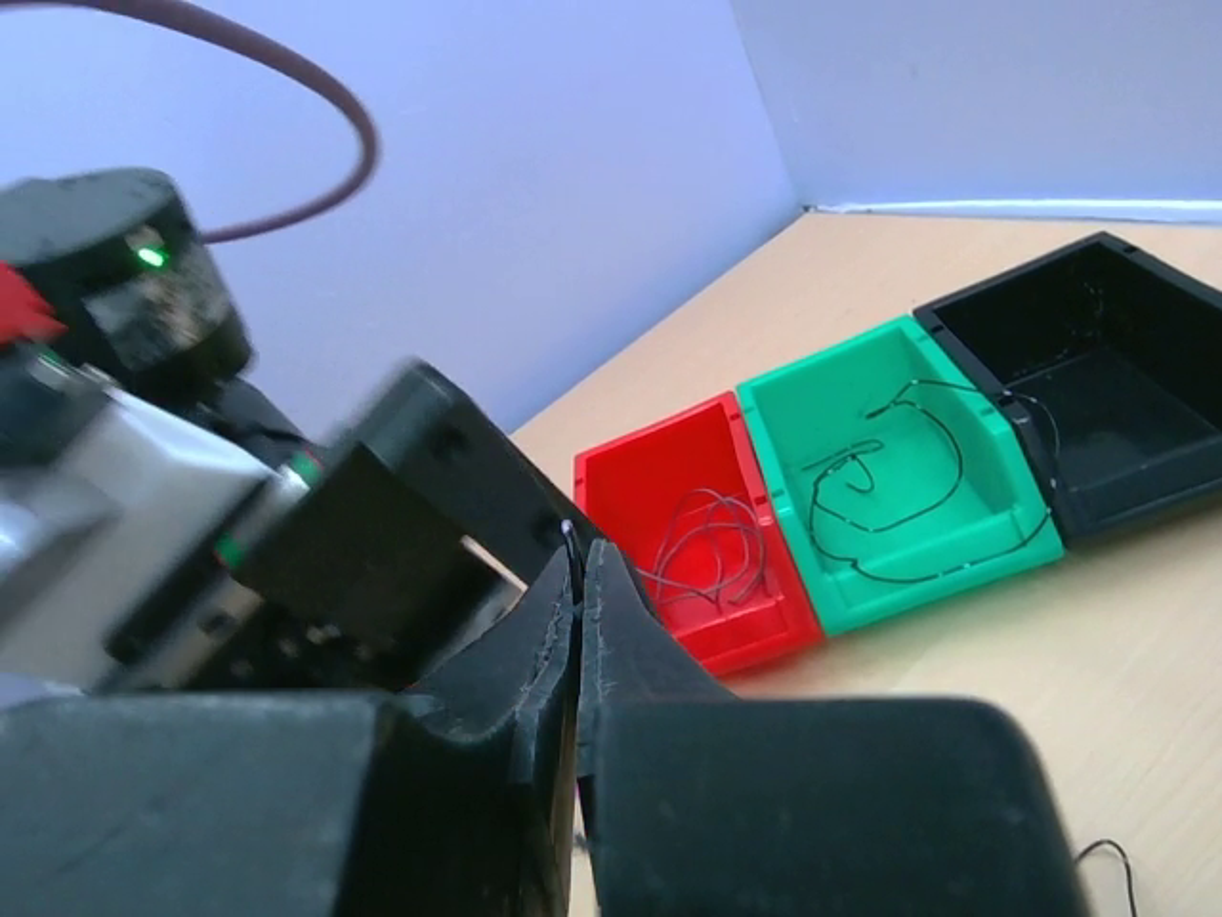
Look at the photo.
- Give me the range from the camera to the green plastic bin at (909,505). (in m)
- ~0.453 m
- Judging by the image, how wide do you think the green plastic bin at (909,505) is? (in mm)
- ~118 mm
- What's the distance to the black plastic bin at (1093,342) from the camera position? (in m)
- ~0.466 m
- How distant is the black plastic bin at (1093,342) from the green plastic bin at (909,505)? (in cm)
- ~15.7 cm
